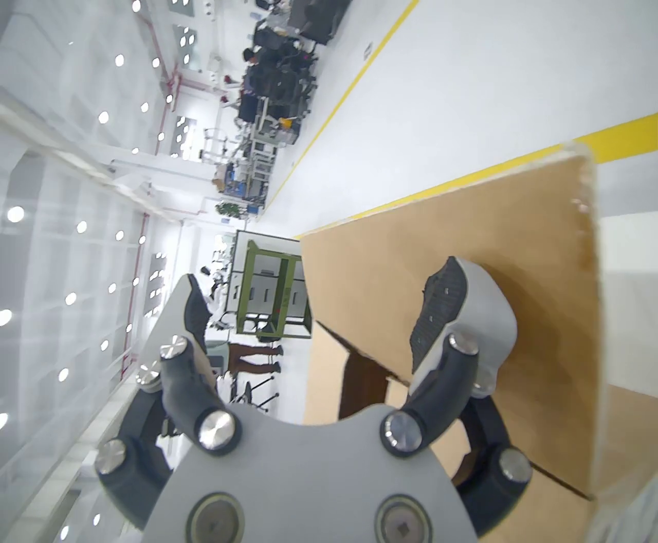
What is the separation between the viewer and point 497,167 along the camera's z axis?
0.826m

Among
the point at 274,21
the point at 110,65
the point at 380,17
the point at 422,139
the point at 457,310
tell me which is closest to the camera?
the point at 457,310

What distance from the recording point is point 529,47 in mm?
753

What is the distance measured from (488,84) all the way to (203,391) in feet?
4.318

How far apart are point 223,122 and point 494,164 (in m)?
5.893

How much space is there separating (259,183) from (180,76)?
2.988 m

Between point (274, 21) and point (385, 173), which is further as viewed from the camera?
point (274, 21)

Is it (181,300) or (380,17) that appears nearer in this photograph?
(181,300)

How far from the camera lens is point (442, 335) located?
7.8cm

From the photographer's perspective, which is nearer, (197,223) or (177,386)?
(177,386)

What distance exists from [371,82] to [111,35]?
4.758 m

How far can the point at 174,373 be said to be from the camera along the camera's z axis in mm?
71

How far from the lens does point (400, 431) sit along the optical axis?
57 mm

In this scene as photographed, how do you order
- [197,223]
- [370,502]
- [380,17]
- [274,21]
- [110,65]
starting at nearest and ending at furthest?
[370,502]
[380,17]
[274,21]
[110,65]
[197,223]

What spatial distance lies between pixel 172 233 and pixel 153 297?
1.672m

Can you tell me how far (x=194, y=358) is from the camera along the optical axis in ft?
0.257

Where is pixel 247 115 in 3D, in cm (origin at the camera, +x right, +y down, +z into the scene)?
(-110.6, -222.7, 362.5)

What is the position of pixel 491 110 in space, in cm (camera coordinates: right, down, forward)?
(65.1, -58.5, 87.9)

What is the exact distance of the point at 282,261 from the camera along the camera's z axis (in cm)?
186.4

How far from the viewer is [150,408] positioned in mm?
72

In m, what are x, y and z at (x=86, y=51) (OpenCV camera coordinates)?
(-3.479, -3.165, 3.209)

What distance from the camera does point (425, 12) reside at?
1.320 metres

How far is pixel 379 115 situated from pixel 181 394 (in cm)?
198.6
